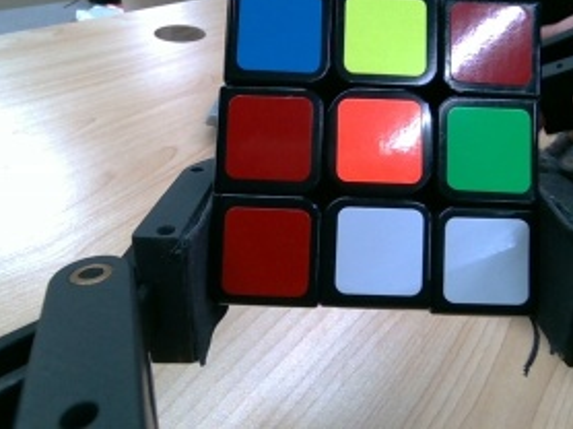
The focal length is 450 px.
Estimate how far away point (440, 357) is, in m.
0.181
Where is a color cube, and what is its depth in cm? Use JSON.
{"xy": [374, 215], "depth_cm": 8.4}
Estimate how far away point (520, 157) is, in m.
0.084
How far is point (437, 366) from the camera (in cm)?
17.8
